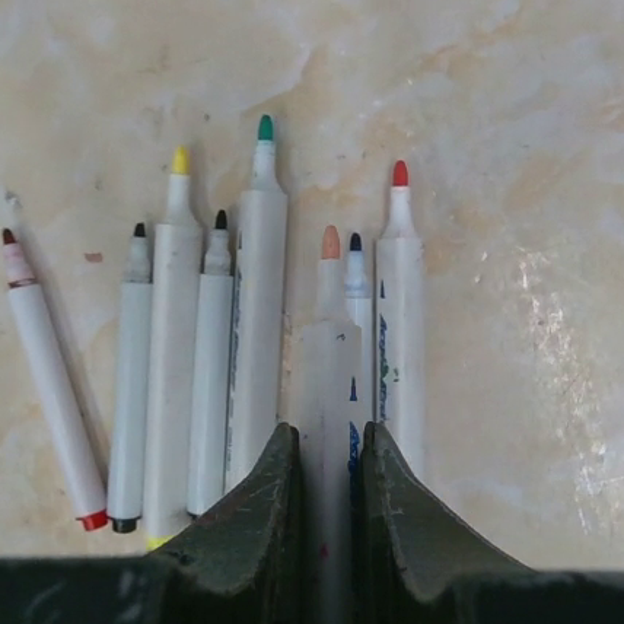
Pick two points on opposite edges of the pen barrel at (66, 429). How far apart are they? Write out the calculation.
Physical size ≈ 6.6 cm
Opposite edges: (23, 287), (92, 513)
Size in pixels = √((92 − 23)² + (513 − 287)²) = 236 px
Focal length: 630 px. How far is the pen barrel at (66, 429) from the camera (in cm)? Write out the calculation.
Distance from the camera = focal length × physical size ÷ size in pixels = 630 × 6.6 ÷ 236 = 17.6 cm
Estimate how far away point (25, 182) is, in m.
0.176
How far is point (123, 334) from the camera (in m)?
0.173
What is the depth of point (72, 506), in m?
0.179
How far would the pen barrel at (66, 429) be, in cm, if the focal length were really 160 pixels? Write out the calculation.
Distance from the camera = focal length × physical size ÷ size in pixels = 160 × 6.6 ÷ 236 = 4.5 cm
